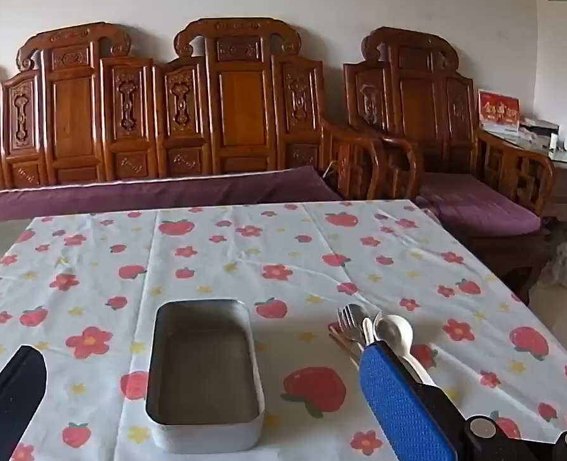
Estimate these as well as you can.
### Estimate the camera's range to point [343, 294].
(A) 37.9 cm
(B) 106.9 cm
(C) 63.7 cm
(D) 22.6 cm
C

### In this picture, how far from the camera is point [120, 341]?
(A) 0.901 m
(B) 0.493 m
B

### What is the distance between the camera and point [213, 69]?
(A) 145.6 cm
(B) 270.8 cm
A

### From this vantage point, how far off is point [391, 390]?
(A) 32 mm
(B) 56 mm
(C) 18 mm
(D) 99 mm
D

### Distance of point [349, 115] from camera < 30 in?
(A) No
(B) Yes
A

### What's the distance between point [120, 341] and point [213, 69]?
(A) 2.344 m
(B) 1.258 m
B

